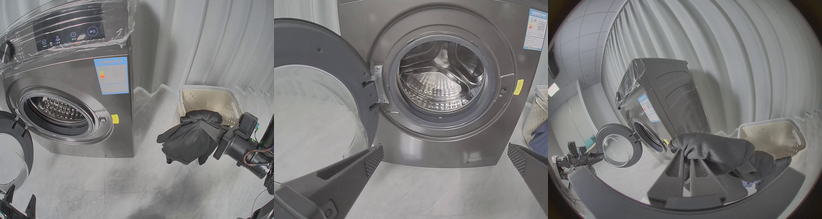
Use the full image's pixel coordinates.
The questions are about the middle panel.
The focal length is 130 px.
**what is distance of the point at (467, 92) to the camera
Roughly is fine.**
About 68 centimeters.

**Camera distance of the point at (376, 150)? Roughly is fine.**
About 11 centimeters.

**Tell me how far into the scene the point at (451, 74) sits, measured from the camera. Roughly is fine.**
About 64 centimeters.

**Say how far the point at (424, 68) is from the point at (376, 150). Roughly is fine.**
About 60 centimeters.

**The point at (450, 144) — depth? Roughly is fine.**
About 52 centimeters.

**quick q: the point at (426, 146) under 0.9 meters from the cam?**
Yes.

